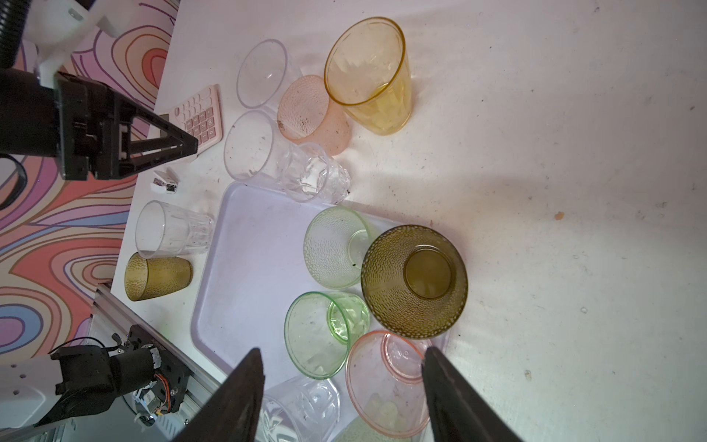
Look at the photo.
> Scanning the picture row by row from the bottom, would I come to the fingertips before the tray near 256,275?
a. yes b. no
a
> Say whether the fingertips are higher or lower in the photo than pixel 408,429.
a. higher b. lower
a
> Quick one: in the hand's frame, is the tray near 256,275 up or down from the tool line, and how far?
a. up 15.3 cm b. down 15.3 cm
b
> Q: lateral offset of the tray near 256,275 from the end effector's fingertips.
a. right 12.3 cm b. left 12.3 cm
b
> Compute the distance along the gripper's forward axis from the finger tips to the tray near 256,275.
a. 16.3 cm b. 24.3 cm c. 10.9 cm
b
